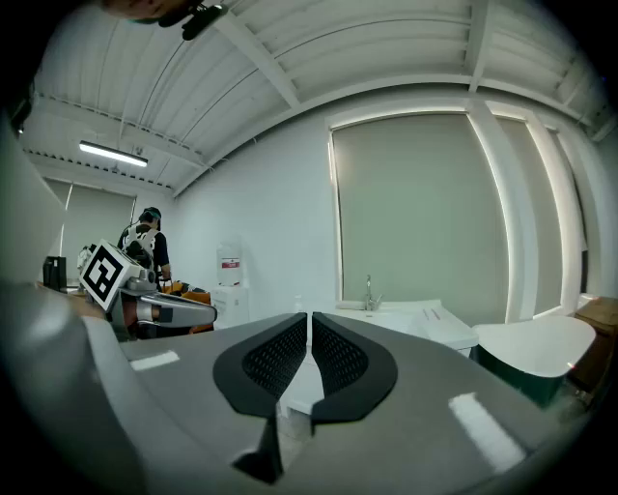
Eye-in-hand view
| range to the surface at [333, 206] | 118.3 cm. |
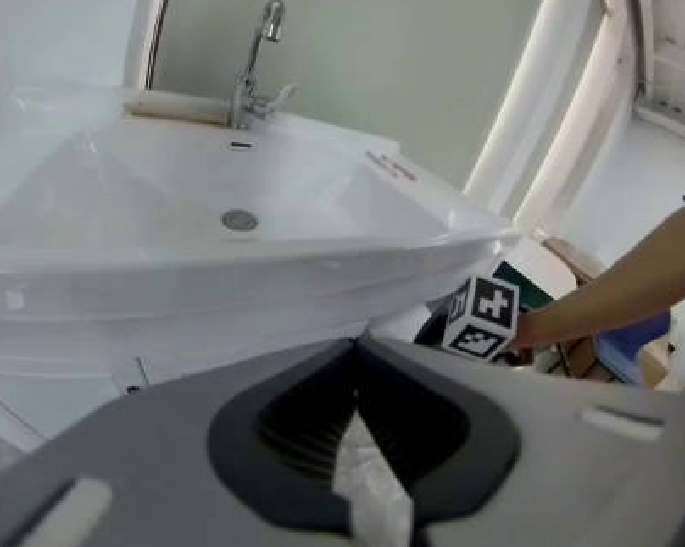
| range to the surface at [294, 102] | 63.5 cm. |
